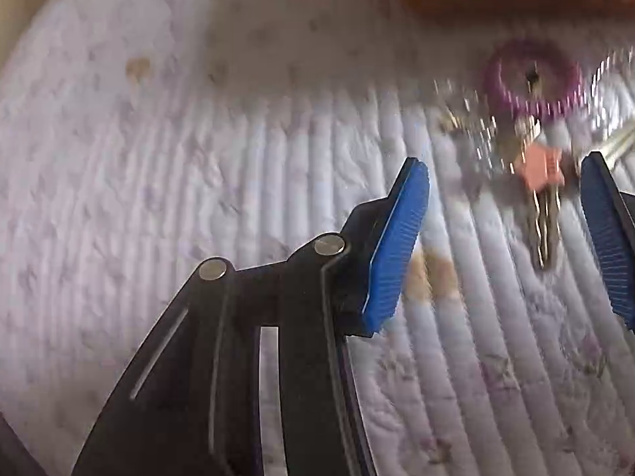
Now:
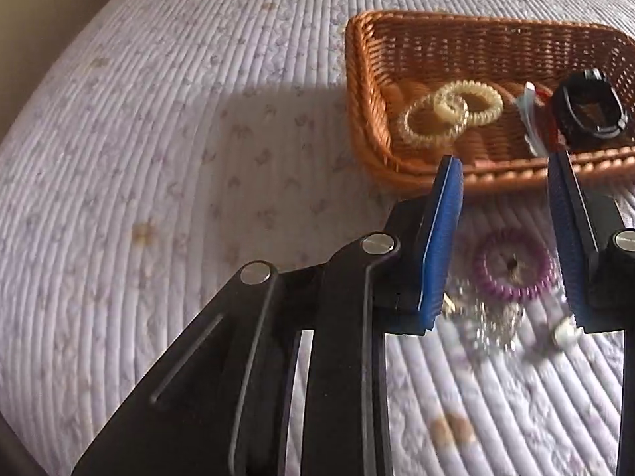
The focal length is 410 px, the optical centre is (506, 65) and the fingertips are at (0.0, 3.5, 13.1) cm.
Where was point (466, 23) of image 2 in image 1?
out of view
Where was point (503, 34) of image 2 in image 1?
out of view
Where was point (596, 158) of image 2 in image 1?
out of view
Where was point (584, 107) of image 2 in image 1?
out of view
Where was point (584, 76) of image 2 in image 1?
out of view
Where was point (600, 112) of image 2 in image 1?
out of view
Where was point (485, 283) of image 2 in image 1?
[498, 95]
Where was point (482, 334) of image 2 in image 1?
[485, 155]
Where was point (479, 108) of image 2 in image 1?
out of view
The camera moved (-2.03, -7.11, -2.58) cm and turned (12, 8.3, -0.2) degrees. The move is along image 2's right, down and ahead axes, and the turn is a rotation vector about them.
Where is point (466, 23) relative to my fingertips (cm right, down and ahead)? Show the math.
Same point in image 1: out of view, so can't triangulate
Depth by eye ≈ 36.2 cm
Right of the camera = (x - centre x) * depth / focal length = (466 - 506) * 36.2 / 410 = -3.5 cm
Down from the camera = (y - centre y) * depth / focal length = (23 - 65) * 36.2 / 410 = -3.7 cm
From the fingertips = (right, down, depth) - fingertips = (-3.5, -3.7, 36.2) - (0.0, 3.5, 13.1) = (-3.5, -7.2, 23.1) cm
Would closing now pinch that exact spot? no
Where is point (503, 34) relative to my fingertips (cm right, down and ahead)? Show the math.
Same point in image 1: out of view, so can't triangulate
Depth by eye ≈ 38.0 cm
Right of the camera = (x - centre x) * depth / focal length = (503 - 506) * 38.0 / 410 = -0.3 cm
Down from the camera = (y - centre y) * depth / focal length = (34 - 65) * 38.0 / 410 = -2.9 cm
From the fingertips = (right, down, depth) - fingertips = (-0.3, -2.9, 38.0) - (0.0, 3.5, 13.1) = (-0.3, -6.4, 24.9) cm
Would closing now pinch that exact spot? no
